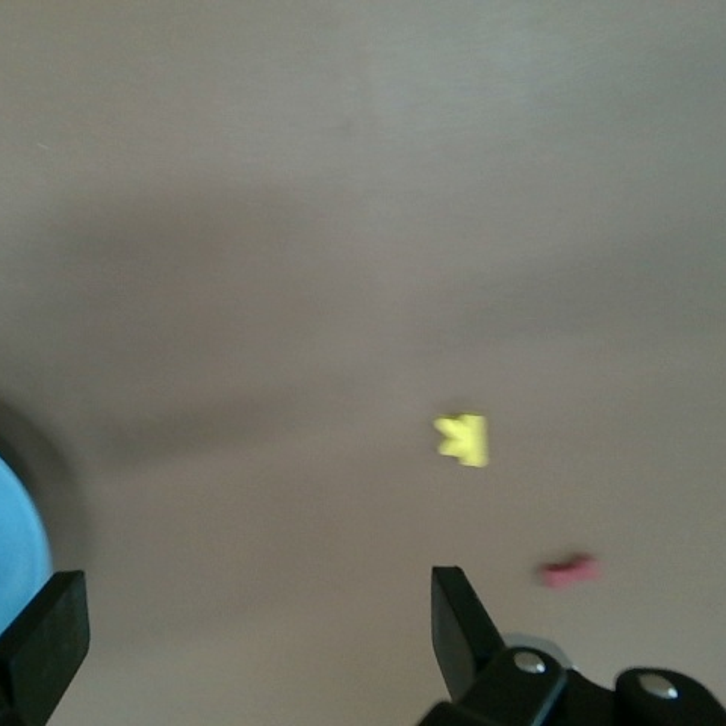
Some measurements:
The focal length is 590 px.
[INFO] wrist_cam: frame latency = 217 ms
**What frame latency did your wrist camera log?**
217 ms

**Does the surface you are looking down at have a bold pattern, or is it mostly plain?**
Mostly plain, with soft shadows

**Is the point at (465,437) inside 40 cm of the manipulator's finger tips?**
yes

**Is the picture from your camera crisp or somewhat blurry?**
Somewhat blurry

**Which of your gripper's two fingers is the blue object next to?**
The blue object is next to the left gripper finger.

